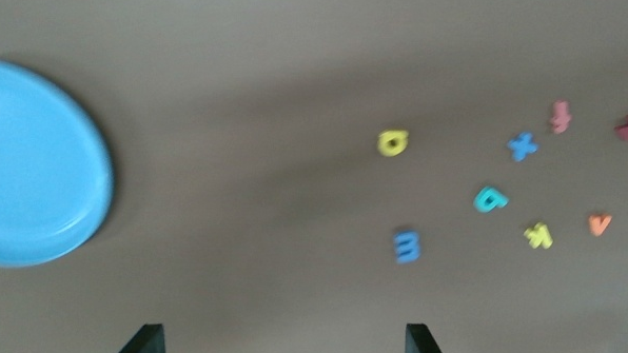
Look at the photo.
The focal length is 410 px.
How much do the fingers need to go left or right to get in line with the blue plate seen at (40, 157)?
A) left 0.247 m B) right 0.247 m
A

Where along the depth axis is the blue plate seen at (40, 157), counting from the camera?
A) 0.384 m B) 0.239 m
A

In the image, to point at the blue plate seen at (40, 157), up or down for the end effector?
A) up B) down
A

